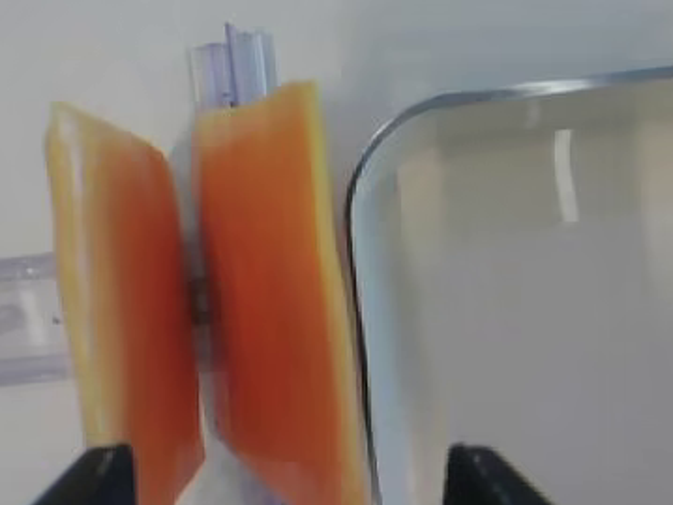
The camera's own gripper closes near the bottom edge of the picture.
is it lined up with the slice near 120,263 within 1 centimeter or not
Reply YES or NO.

NO

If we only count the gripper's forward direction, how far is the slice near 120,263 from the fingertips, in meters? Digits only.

0.063

